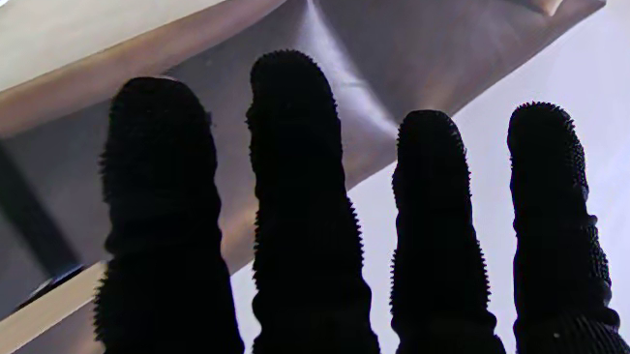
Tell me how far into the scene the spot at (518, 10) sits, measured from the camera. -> Approximately 0.628 m
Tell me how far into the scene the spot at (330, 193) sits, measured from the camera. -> Approximately 0.098 m
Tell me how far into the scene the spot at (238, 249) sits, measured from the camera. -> Approximately 0.500 m
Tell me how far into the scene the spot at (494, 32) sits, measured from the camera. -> Approximately 0.611 m
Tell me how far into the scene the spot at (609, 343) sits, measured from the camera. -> Approximately 0.092 m
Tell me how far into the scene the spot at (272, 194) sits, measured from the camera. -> Approximately 0.098 m
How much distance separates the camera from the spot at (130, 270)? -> Approximately 0.099 m
